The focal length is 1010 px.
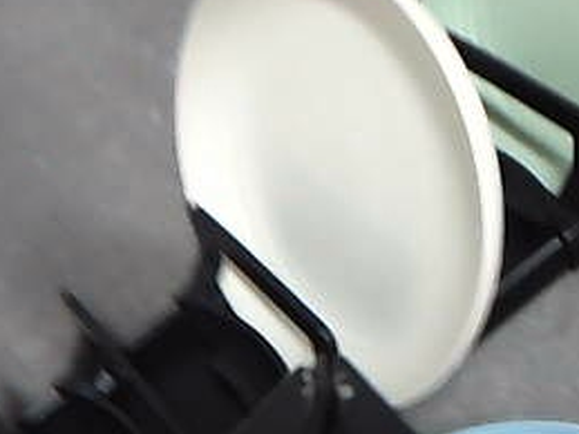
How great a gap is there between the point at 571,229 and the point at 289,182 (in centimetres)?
13.2

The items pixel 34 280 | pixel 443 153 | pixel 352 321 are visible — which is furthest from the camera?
pixel 34 280

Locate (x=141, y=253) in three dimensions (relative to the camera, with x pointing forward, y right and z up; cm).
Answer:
(55.7, -8.0, -2.0)

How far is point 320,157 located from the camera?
452mm

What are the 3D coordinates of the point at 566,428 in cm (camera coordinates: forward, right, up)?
(41.5, 11.4, -8.7)

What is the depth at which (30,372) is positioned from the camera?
51.7 cm

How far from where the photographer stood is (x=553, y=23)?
50.3cm

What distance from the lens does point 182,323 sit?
1.624 feet

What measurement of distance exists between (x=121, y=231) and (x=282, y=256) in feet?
0.440

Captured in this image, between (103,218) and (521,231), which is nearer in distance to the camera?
(521,231)

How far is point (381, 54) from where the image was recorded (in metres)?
0.405

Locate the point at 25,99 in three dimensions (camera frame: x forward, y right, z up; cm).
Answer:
(66.5, -17.1, 7.7)

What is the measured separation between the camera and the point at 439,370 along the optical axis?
0.385 metres

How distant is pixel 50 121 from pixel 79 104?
0.84 inches

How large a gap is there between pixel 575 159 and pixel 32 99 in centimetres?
36.4

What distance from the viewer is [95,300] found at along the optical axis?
542mm

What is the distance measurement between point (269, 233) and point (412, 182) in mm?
95

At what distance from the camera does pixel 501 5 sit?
51.9 centimetres

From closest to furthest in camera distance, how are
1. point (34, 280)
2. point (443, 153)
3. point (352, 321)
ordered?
1. point (443, 153)
2. point (352, 321)
3. point (34, 280)

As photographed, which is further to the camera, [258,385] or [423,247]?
[258,385]

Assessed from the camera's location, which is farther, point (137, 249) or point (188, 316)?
point (137, 249)

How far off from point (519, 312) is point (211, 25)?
19.7 centimetres

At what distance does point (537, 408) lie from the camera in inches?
17.44
